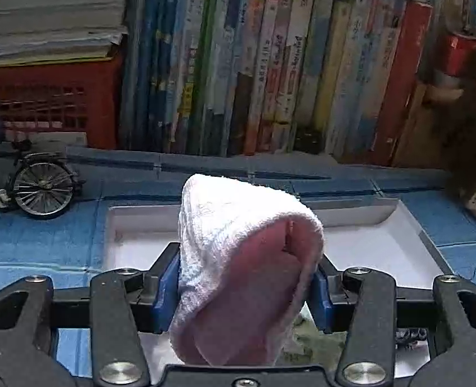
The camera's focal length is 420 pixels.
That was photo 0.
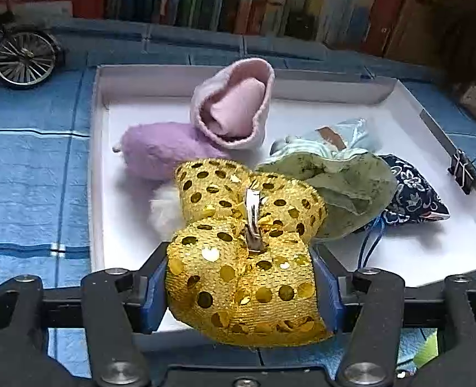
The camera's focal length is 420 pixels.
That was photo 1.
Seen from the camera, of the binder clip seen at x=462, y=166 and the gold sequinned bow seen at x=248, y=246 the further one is the binder clip.
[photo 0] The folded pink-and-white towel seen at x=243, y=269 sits 12.0 centimeters from the camera.
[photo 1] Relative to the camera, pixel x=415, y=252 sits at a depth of 28.6 centimeters.
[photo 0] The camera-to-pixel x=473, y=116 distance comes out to 45.1 centimeters.
